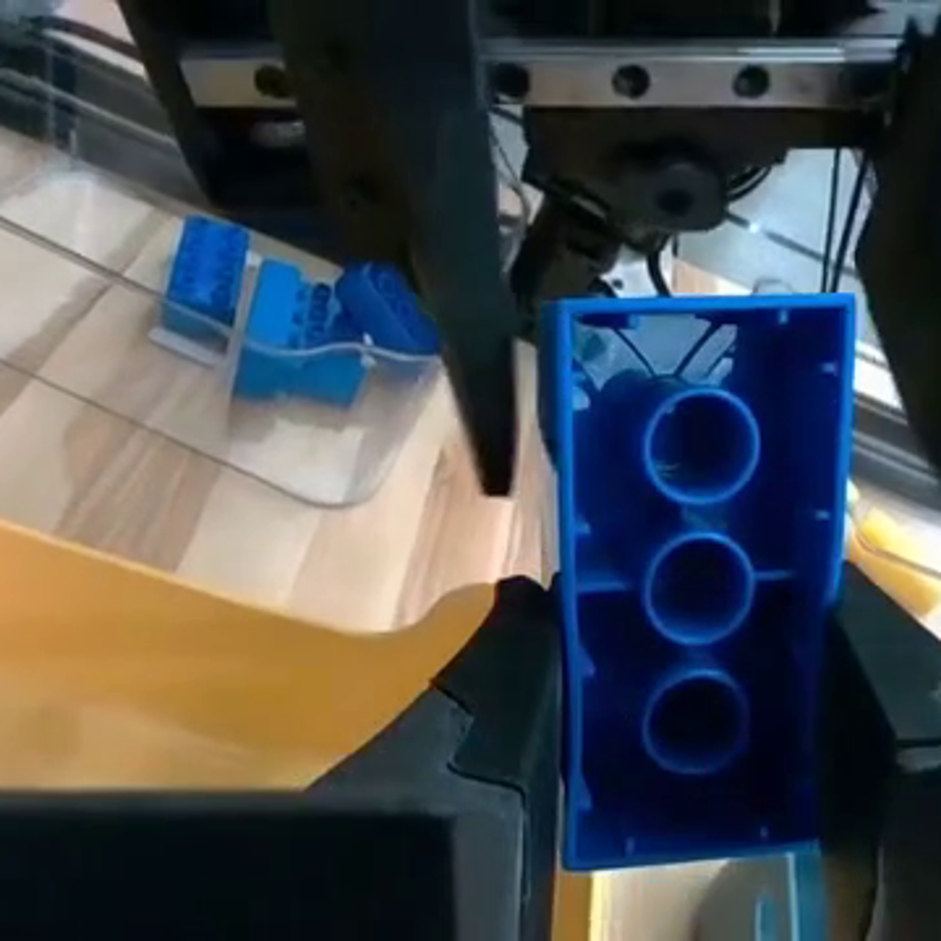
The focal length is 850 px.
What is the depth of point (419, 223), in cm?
11.2
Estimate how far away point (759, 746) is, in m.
0.085
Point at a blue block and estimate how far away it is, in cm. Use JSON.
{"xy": [701, 456], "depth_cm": 9.4}
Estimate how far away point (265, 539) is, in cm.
36.1
